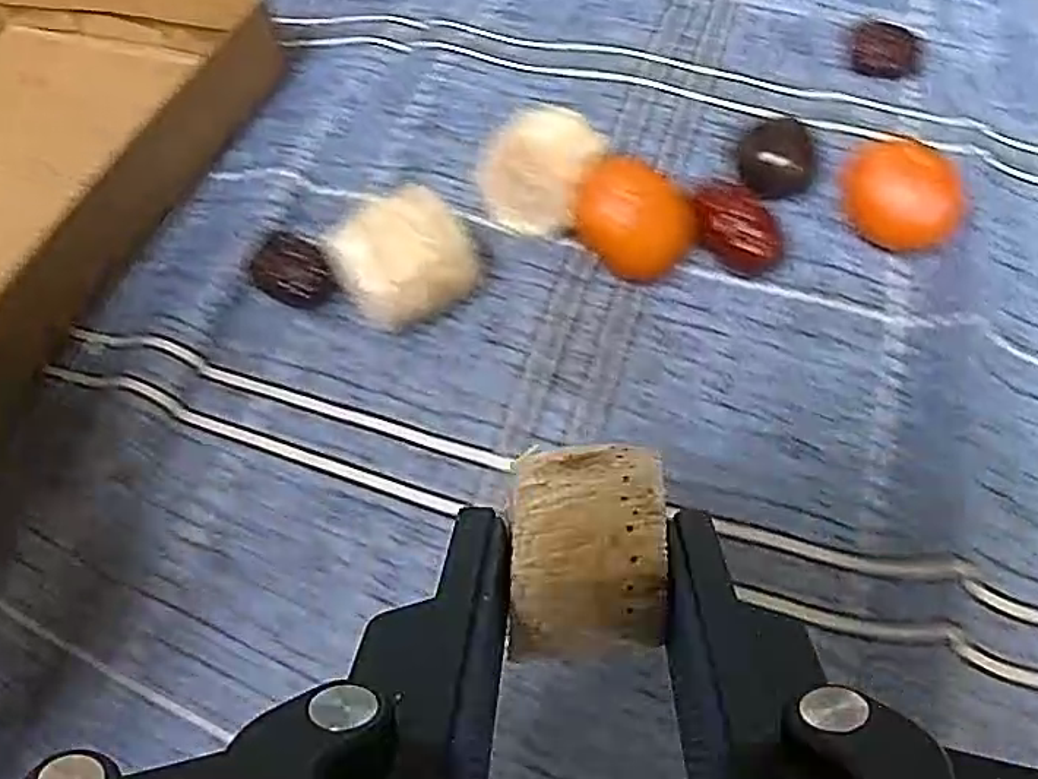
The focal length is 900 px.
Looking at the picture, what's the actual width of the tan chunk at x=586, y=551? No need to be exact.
about 19 millimeters

